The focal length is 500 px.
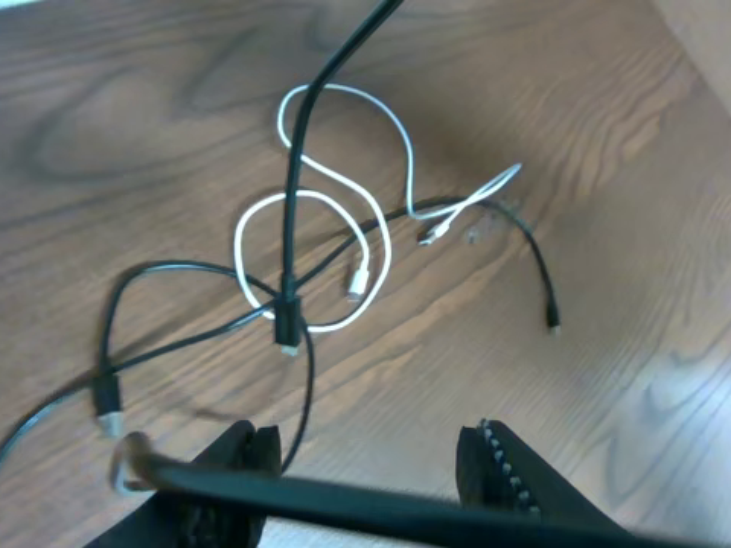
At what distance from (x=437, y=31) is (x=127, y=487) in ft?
1.551

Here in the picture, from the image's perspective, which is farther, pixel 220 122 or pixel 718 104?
pixel 718 104

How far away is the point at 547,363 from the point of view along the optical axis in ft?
1.427

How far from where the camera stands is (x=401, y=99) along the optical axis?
1.473ft

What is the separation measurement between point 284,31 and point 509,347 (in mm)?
329

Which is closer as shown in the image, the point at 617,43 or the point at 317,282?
the point at 317,282

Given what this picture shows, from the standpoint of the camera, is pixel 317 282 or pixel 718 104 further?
pixel 718 104

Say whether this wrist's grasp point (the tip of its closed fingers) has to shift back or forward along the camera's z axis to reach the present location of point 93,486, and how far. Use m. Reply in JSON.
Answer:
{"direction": "forward", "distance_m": 0.178}

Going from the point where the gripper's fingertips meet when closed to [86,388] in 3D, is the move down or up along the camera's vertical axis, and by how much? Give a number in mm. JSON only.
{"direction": "down", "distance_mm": 32}

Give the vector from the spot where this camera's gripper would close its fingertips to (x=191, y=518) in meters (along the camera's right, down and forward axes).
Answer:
(-0.022, -0.003, -0.032)

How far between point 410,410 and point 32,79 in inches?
13.40

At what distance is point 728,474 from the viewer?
496 mm

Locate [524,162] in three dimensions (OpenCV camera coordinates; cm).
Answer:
(16.0, -11.2, 49.5)

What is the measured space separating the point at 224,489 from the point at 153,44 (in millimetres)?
381

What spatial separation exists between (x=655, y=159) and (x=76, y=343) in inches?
24.93

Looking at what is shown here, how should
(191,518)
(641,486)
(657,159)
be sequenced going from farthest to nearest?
(657,159) → (641,486) → (191,518)

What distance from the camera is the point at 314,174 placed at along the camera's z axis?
389 millimetres

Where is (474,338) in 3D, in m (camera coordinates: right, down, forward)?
(0.090, 0.054, 0.409)

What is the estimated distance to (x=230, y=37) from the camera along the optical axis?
39.2 cm

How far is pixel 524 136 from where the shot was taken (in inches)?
19.91

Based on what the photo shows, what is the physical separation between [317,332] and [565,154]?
0.346m

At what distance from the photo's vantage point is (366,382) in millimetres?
358

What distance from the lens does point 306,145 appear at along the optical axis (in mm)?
393

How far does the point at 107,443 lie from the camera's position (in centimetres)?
28.2

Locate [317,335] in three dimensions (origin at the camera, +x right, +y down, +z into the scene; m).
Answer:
(-0.034, 0.044, 0.353)

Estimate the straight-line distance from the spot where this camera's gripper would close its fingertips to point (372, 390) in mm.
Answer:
269

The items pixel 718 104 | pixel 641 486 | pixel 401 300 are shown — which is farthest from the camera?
pixel 718 104
